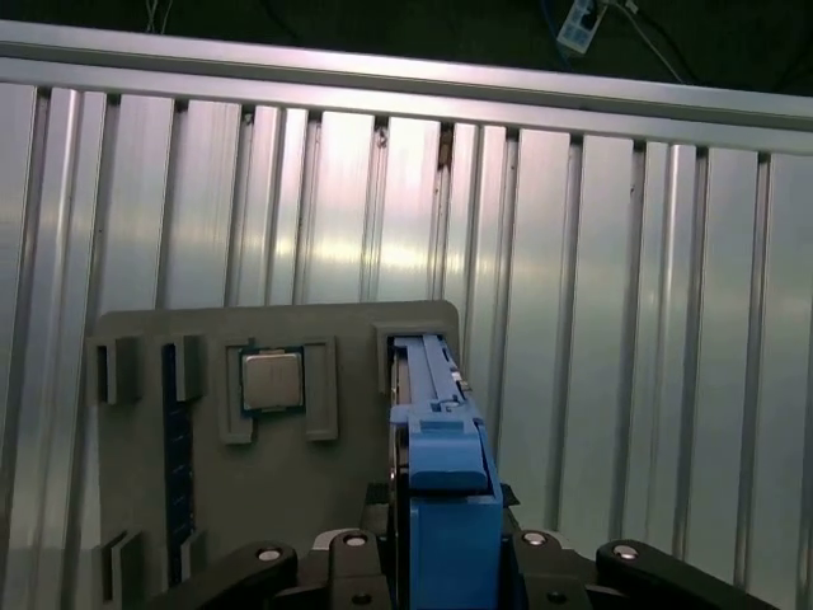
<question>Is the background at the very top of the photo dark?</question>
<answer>Yes, it's very dark.</answer>
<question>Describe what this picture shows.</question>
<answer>A gripper holds a blue object at a grey holder that also carries a square silver chip, all above a ridged metal surface.</answer>
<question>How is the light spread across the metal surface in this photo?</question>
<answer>It is uneven, with a bright, slightly pinkish glare near the upper middle and duller areas around it.</answer>
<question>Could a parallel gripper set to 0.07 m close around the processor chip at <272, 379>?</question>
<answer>Yes.</answer>
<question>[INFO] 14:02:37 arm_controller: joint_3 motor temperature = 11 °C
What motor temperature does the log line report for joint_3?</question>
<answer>11 °C</answer>
